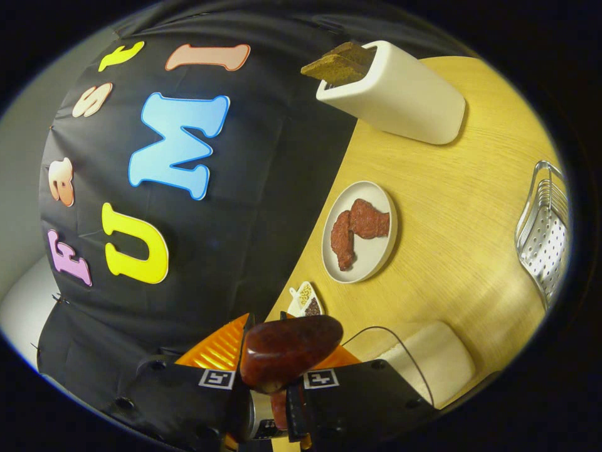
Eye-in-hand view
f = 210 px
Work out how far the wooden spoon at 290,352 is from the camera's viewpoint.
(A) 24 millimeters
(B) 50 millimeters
(B) 50 millimeters
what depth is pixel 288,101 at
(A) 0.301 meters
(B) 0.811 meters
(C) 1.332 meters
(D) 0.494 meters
(D) 0.494 meters
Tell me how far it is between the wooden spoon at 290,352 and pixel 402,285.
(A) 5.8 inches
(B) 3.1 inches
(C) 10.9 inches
(C) 10.9 inches
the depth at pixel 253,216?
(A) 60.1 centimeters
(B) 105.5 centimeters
(A) 60.1 centimeters
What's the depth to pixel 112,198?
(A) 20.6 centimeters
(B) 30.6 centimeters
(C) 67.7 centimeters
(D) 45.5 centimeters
(D) 45.5 centimeters
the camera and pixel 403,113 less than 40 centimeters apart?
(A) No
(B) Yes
(B) Yes
